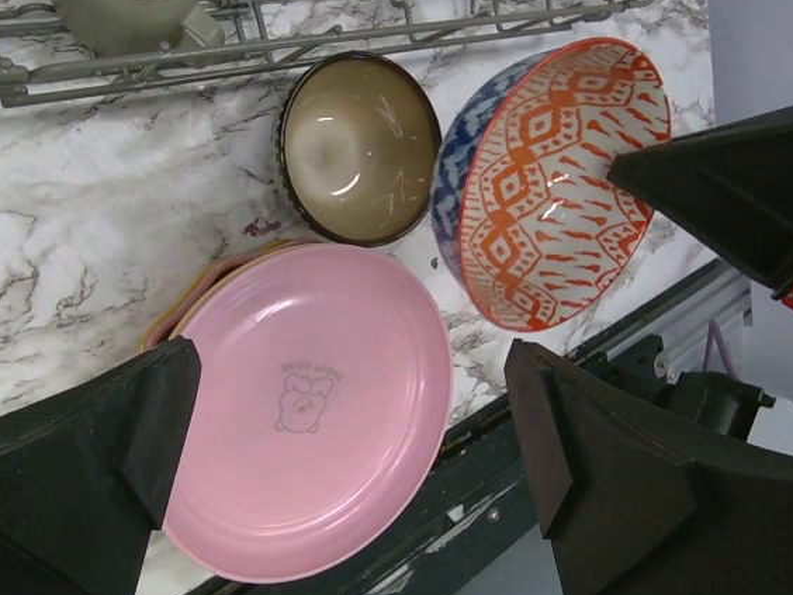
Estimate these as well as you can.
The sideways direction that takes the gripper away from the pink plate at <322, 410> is right.
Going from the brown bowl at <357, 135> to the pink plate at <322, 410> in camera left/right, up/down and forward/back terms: 2 centimeters left, 18 centimeters down and 3 centimeters back.
